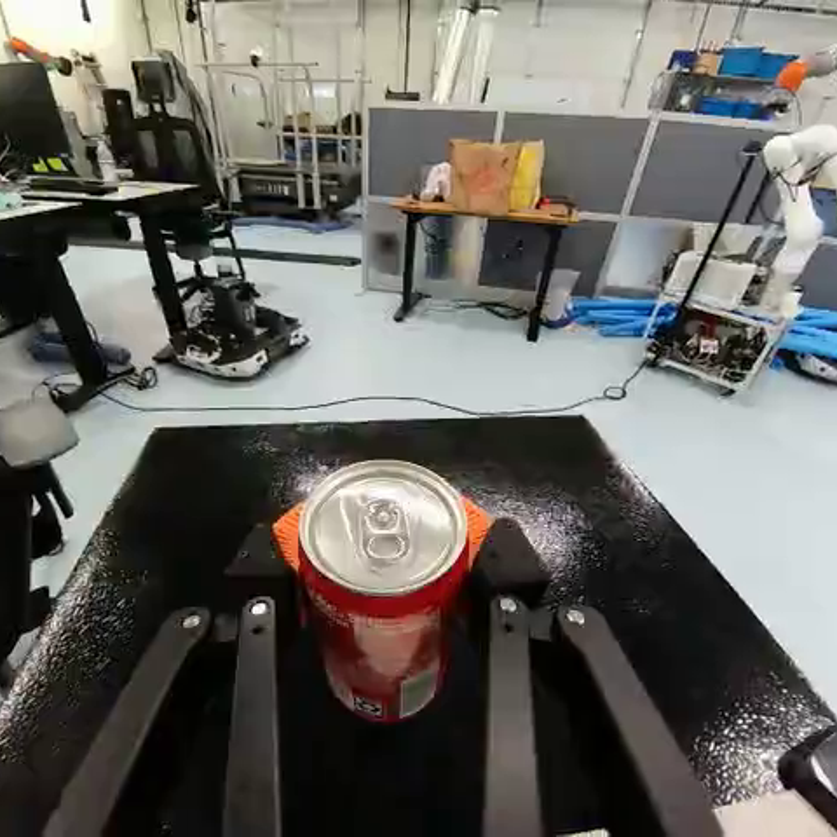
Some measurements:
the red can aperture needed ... 1.9 inches
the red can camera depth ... 5.3 inches
